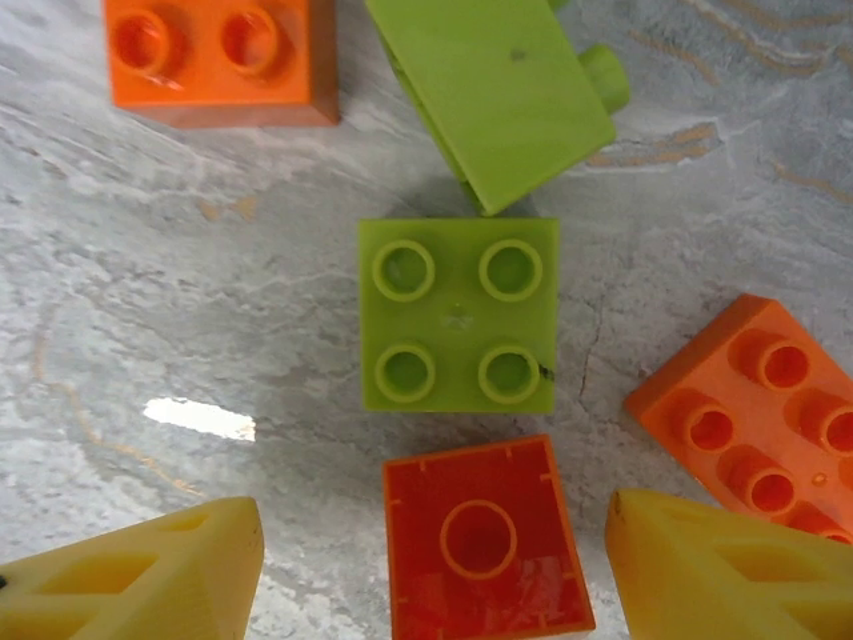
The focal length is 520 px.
Prompt: If a scanner moves across this frame left to right, which of the tilted green brick at pixel (496, 94) or the orange brick at pixel (747, 402) gets scanned earlier?
Response: the tilted green brick

Prompt: If this photo were mirrored left-to-right, would the orange brick at pixel (747, 402) then appear to the right of the square green brick at pixel (456, 314)?
Response: no

